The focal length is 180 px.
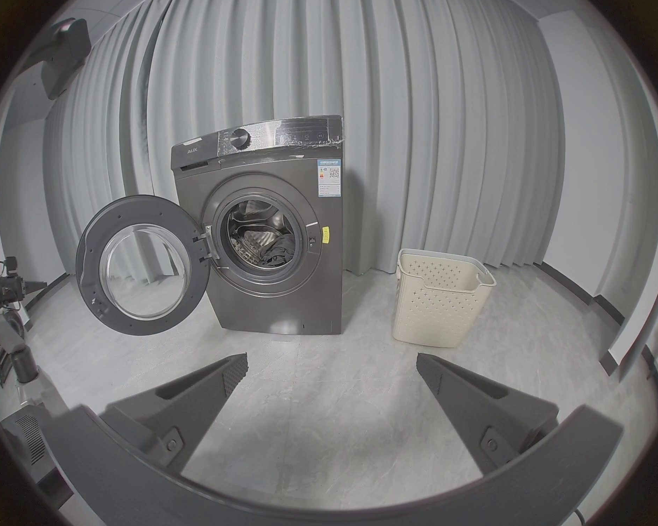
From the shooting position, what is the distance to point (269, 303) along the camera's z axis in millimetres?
715

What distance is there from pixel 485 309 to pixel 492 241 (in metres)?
0.66

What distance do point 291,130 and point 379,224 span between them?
34.10 inches

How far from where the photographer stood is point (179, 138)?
82.7cm

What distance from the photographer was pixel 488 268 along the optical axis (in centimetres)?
126.0

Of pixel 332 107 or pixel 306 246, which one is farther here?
pixel 332 107

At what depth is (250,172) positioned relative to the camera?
497 mm

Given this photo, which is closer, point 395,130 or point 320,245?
point 320,245

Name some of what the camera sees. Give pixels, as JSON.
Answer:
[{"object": "white wall", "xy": [587, 204]}]

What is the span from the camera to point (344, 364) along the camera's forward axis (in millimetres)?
666

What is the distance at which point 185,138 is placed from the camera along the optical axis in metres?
0.85

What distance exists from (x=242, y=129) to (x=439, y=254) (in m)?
0.91

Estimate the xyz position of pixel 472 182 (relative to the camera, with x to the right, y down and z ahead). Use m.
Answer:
(0.977, -0.548, 0.982)

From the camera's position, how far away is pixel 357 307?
3.210ft

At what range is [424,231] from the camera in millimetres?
1149

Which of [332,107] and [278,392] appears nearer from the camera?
[278,392]

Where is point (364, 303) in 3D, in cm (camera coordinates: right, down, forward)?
(19.8, 22.9, 100.6)

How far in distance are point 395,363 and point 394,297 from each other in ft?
1.49
